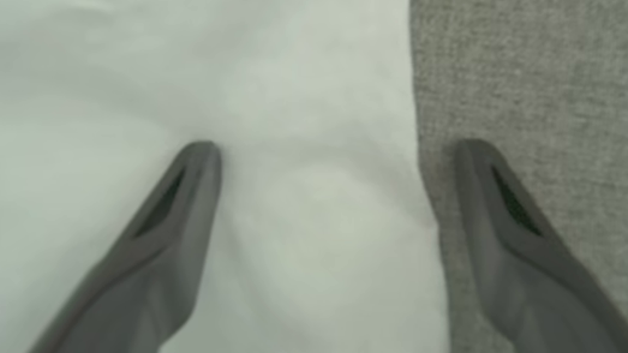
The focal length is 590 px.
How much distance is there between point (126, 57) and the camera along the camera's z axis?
9.7 cm

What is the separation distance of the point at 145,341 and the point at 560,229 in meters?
0.067

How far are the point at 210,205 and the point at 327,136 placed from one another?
2.2cm

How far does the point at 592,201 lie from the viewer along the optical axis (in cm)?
10.0

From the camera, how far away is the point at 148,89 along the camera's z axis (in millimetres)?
99

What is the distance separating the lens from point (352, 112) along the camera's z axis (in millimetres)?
99

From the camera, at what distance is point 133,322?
7.7 cm

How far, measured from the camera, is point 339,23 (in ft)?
0.321

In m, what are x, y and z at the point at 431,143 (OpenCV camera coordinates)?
(0.020, -0.006, 0.100)

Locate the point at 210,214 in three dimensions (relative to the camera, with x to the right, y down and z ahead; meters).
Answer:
(-0.017, 0.006, 0.096)

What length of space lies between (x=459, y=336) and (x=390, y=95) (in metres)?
0.042

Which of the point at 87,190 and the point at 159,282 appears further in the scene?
the point at 87,190

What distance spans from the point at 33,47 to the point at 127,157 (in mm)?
24

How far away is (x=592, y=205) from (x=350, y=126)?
0.042 m

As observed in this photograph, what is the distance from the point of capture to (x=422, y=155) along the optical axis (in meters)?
0.100

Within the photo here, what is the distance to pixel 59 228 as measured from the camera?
0.336ft

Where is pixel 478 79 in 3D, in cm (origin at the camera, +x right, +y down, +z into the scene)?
(2.8, -1.6, 9.9)

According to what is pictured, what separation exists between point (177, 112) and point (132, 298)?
3.4 cm

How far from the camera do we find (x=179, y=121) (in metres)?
0.101
